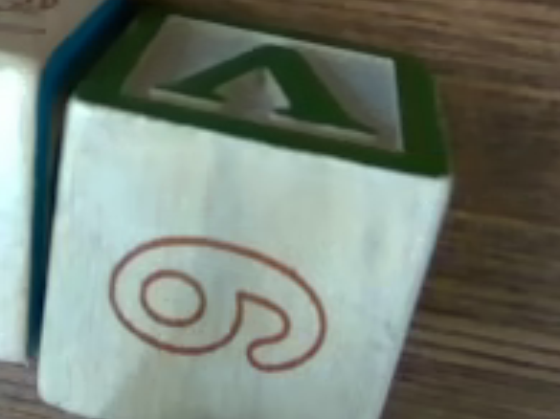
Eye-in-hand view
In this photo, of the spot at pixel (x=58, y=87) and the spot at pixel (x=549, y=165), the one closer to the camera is the spot at pixel (x=58, y=87).
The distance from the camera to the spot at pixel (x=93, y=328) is 3.1 in.
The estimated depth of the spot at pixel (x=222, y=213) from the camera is 2.8 in.
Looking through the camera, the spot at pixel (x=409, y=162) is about 2.8 in away.
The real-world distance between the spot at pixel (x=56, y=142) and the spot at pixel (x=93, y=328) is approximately 0.6 in.
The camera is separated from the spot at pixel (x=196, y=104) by 2.9 in.
